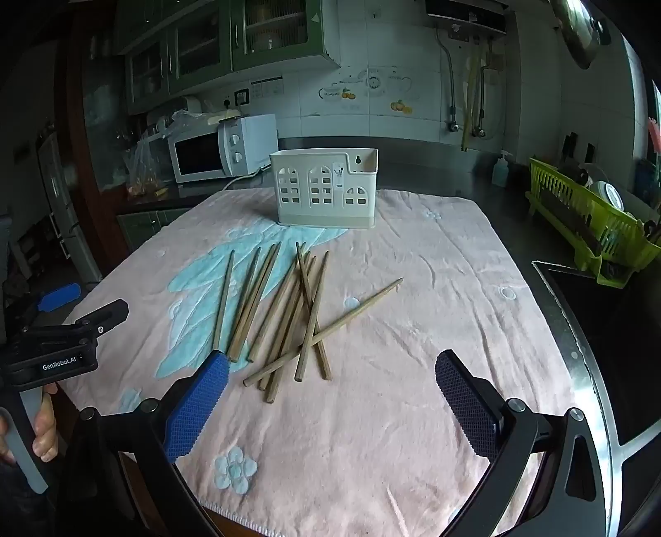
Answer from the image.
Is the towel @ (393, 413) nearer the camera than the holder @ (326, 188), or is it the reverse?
the towel

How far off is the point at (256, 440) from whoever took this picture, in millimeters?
around 179 mm

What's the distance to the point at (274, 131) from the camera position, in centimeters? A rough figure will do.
around 103 cm

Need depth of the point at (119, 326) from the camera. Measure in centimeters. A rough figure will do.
around 28 cm

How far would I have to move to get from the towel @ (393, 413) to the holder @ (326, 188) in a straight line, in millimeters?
around 375 mm

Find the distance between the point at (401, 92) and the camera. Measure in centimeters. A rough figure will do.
around 88 cm

